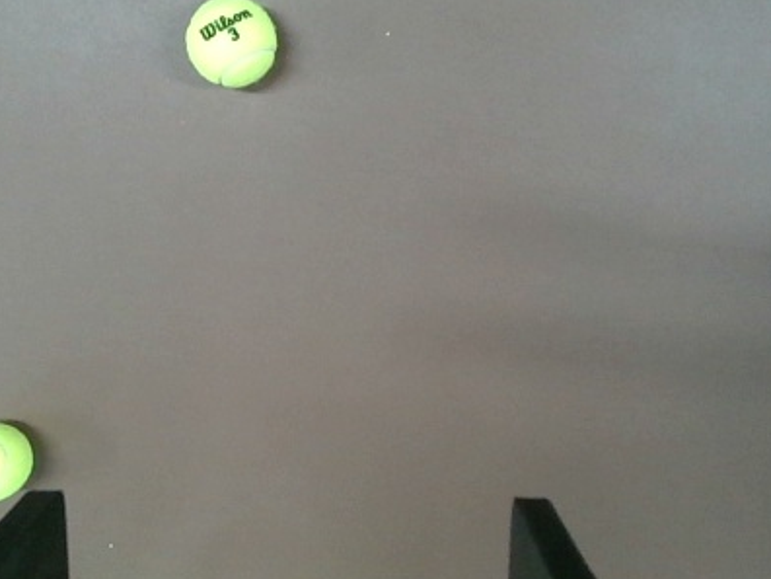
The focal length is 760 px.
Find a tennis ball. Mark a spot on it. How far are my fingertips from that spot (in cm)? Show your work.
Where the fingertips would meet: pixel (289, 539), depth ≈ 16.4 cm
Tennis ball: pixel (234, 41), depth ≈ 55.5 cm
Ahead = object depth - fingertip depth = 55.5 - 16.4 = 39.1 cm
Right of the fingertips ≈ -6.5 cm
Down from the fingertips ≈ -21.8 cm
Straight-line distance = √(ahead² + right² + down²) = √(39.1² + (-6.5)² + (-21.8)²) = 45.2 cm
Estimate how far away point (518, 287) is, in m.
0.65
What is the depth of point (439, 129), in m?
0.62
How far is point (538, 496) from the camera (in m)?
0.69
